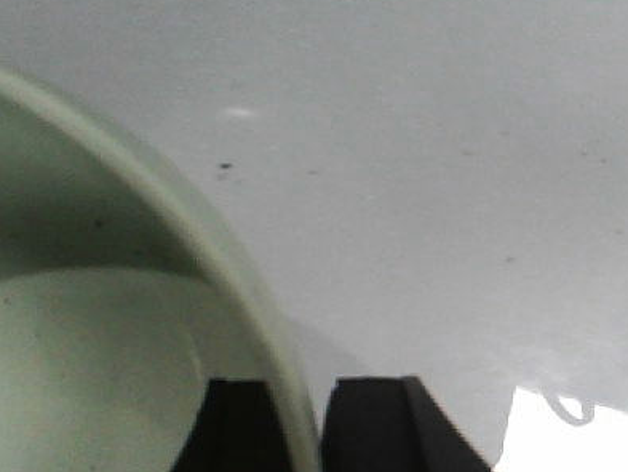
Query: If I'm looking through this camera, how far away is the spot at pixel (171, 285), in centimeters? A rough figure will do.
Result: 16
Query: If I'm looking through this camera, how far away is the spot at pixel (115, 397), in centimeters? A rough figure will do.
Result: 16
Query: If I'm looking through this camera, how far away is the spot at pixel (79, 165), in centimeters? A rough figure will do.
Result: 15
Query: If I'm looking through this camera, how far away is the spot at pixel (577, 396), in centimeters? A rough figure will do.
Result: 19
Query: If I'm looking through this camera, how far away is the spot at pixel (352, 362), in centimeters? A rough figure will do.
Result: 20
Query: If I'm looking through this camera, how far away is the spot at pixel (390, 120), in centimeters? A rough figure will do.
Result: 19
